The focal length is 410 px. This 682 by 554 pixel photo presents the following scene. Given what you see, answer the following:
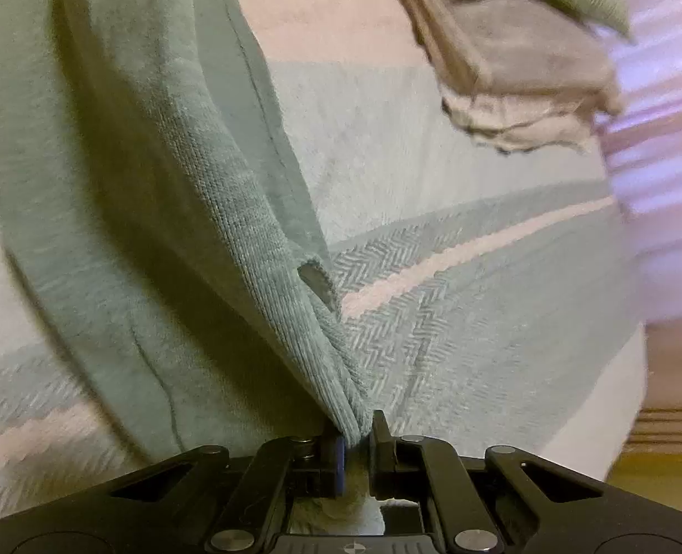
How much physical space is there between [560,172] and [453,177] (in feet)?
1.613

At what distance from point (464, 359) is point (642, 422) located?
1.493 m

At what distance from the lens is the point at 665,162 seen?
1.165 meters

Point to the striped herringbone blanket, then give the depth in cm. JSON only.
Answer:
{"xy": [466, 326], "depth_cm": 55.7}

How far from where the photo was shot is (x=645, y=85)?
113.9cm

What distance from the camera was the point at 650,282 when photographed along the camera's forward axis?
1.313 meters

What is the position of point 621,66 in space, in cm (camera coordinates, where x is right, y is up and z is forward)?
(107.7, 85.4, 119.2)

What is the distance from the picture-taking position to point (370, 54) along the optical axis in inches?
22.10

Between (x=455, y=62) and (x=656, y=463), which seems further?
(x=656, y=463)

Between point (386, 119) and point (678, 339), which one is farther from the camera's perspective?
point (678, 339)

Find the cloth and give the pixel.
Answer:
(144, 171)

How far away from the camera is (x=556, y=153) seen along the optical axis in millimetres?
927

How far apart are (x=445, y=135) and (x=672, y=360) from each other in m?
1.436

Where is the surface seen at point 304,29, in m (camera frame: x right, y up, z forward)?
(-0.049, 0.338, 0.492)

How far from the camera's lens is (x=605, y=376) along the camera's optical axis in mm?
886

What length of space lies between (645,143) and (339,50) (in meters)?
1.361

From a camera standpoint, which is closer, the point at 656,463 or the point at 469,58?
the point at 469,58

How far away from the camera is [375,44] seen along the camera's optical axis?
22.67 inches

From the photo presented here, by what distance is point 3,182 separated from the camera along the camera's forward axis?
0.209 metres
